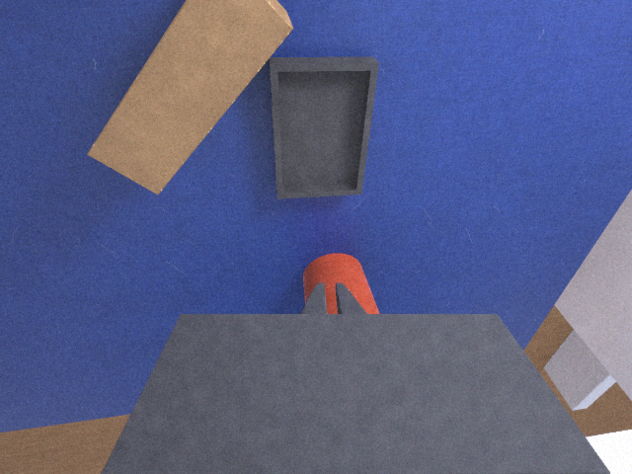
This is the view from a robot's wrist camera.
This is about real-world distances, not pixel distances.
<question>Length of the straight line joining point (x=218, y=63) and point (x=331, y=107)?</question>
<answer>11 centimeters</answer>
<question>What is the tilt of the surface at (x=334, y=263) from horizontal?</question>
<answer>87 deg</answer>
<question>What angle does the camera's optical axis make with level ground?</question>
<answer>49 deg</answer>
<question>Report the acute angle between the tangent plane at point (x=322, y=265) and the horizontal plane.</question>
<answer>87 deg</answer>
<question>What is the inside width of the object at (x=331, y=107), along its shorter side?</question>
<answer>7 centimeters</answer>
